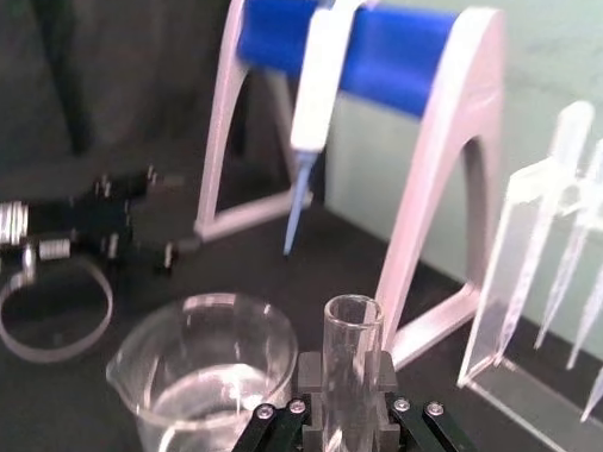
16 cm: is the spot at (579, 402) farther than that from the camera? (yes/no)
yes
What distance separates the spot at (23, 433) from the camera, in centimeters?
34.7 cm
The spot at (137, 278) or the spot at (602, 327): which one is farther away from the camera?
the spot at (602, 327)
